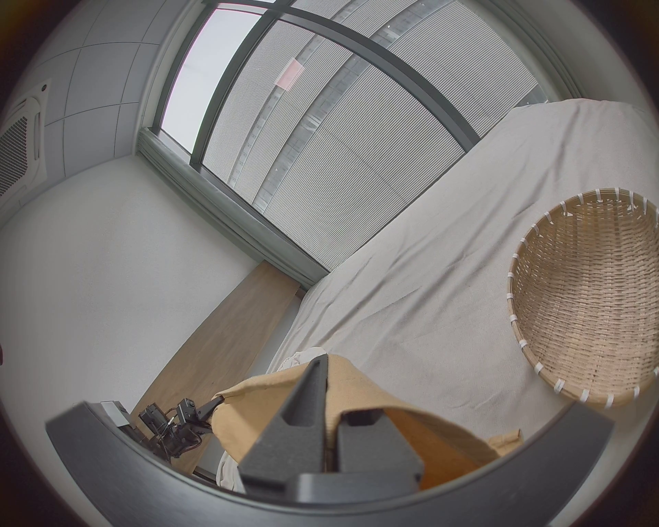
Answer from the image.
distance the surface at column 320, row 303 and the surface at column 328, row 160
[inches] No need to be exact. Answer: Around 36 inches.
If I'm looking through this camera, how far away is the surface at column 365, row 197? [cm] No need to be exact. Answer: Around 114 centimetres.
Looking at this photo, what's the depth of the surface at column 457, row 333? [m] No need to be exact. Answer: The depth is 0.27 metres.
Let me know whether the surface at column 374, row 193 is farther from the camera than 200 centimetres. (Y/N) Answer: N
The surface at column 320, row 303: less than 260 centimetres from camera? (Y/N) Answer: Y
